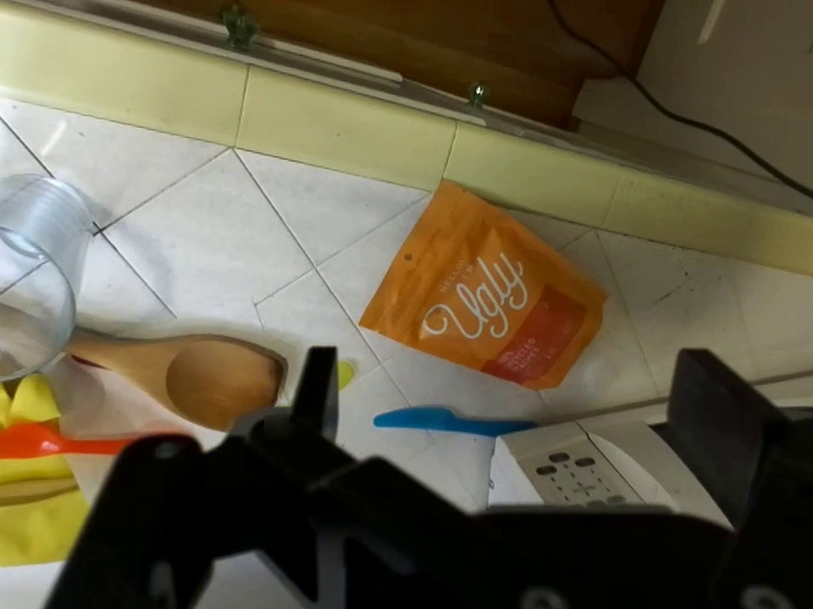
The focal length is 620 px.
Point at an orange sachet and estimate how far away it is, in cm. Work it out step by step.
Pixel: (483, 301)
Endpoints: (400, 249), (581, 352)
Span in the image = √((581 - 400)² + (352 - 249)²) = 208 px
Physical span ≈ 17.6 cm
Depth = focal length × physical span / span in the image = 620 × 17.6 / 208 = 52.5 cm
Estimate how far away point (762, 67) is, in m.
1.10
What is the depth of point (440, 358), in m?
0.53
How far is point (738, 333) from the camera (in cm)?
62.2
